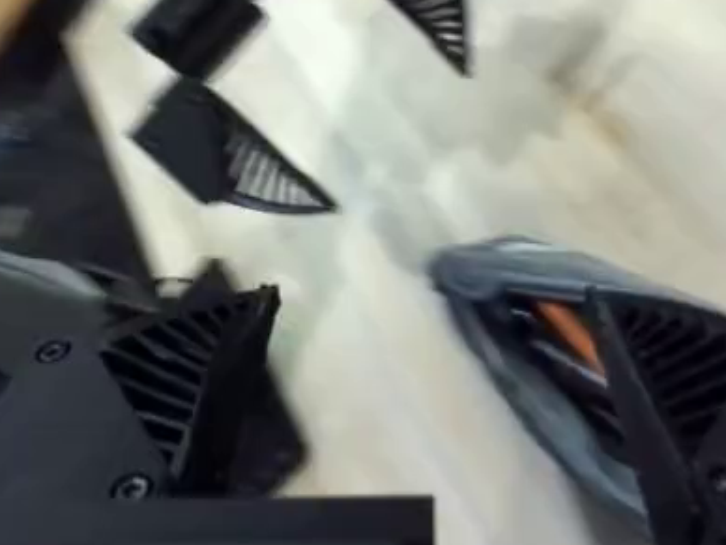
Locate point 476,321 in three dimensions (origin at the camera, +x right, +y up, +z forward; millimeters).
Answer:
(58, -25, 349)

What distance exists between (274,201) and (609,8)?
25.1cm

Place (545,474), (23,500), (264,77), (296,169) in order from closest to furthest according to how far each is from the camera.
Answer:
(23,500)
(296,169)
(545,474)
(264,77)

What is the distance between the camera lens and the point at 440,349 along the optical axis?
1.472ft

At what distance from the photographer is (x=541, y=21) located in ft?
1.470

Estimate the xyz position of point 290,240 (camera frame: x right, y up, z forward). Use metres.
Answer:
(-0.057, 0.026, 0.554)

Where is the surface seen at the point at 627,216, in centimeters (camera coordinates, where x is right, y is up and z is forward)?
(15.5, 3.3, 38.7)

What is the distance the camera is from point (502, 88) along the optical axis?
457 mm

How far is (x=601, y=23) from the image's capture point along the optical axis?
419 mm

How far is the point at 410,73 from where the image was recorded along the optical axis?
1.677 ft

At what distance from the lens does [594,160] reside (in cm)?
40.6

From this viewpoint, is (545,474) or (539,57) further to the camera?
(539,57)

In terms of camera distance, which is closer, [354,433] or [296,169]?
[296,169]

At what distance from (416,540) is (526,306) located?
23.3cm

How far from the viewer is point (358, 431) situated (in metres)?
0.476

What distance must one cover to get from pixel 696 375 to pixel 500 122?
0.328m

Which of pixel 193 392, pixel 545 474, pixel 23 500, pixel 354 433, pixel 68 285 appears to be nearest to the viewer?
pixel 23 500

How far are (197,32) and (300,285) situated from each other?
0.244 m

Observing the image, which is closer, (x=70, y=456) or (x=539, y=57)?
(x=70, y=456)

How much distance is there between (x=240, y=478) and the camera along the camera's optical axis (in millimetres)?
519

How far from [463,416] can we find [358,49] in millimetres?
304

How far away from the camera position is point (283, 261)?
55.5cm

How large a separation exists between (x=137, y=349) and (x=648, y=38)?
357 millimetres
